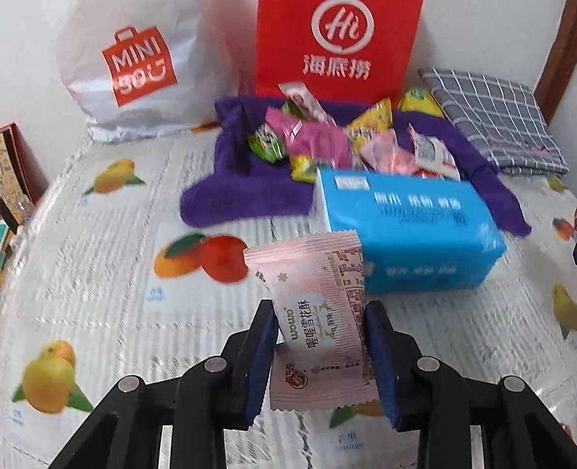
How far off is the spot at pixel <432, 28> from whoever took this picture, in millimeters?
Roughly 403 millimeters.
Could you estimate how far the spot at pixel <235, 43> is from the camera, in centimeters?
I'd estimate 41.2 centimeters.
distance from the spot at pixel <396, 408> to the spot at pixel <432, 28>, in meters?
That's roughly 0.597 meters.
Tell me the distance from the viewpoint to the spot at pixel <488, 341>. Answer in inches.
Maybe 7.6 inches.
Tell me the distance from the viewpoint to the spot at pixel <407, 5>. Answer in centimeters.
That's 29.1 centimeters.
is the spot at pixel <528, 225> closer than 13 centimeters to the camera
no
